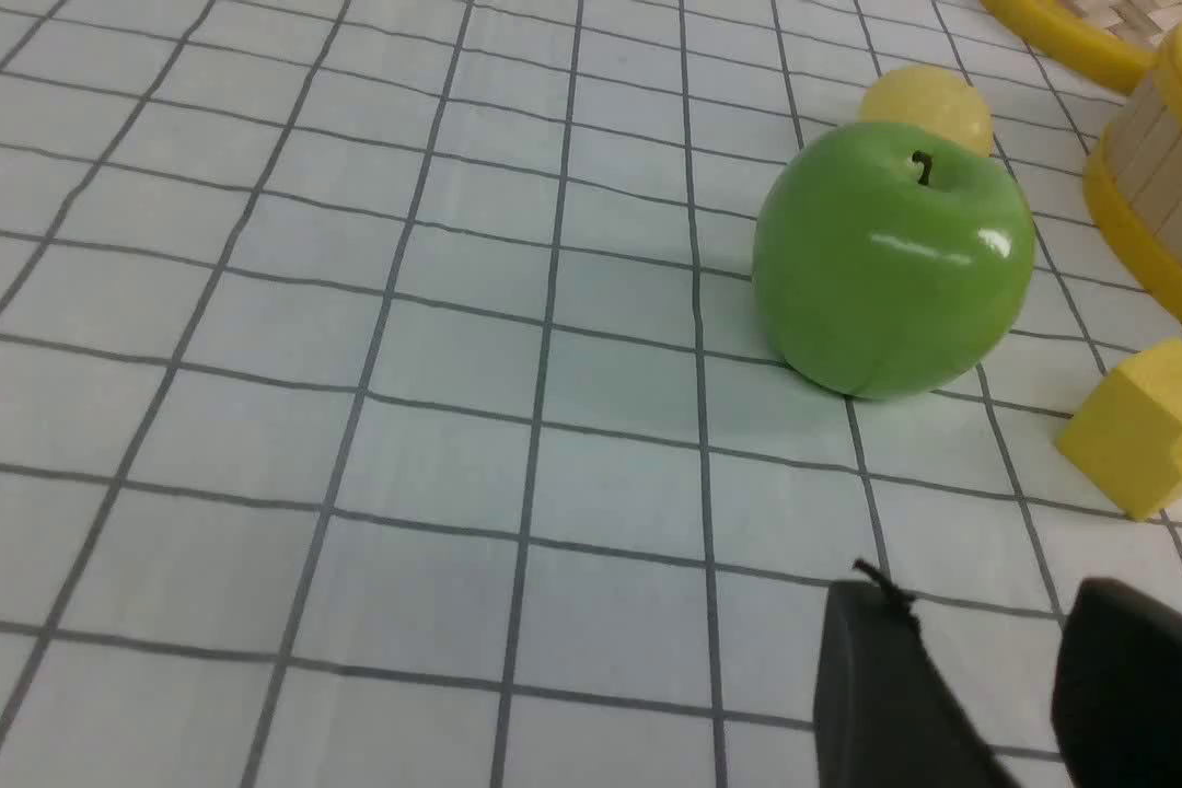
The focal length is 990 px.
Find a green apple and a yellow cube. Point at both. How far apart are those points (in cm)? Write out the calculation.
Green apple: at (895, 226), depth ≈ 26.3 cm
Yellow cube: at (1163, 419), depth ≈ 28.3 cm
Difference in the image plane ≈ 9.7 cm
Depth difference = 28.3 − 26.3 = 2.0 cm
Total distance = √(difference in the image plane² + depth difference²) = √(9.7² + 2.0²) = 9.9 cm
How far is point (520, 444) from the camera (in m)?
0.269
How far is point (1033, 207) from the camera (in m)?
0.416
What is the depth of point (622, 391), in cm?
29.1
